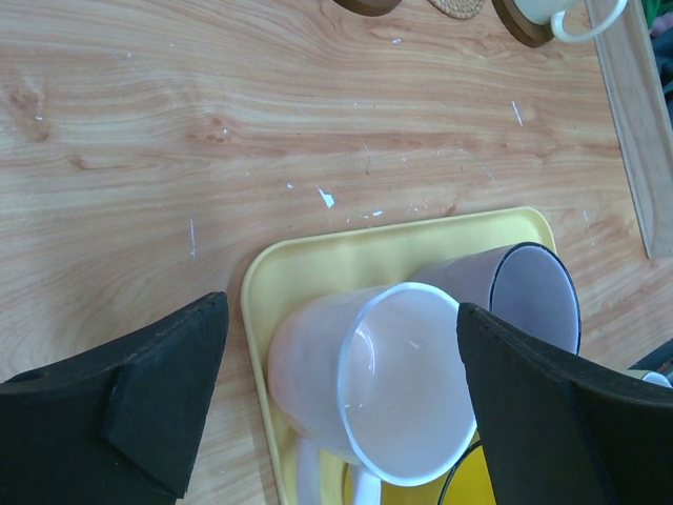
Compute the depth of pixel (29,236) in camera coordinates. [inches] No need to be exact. 7 in
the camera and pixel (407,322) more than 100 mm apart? yes
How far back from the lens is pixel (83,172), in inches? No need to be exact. 8 in
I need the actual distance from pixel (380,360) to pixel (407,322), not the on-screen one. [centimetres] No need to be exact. 4 cm
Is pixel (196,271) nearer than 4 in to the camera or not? no
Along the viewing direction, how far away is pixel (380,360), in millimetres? 259 mm
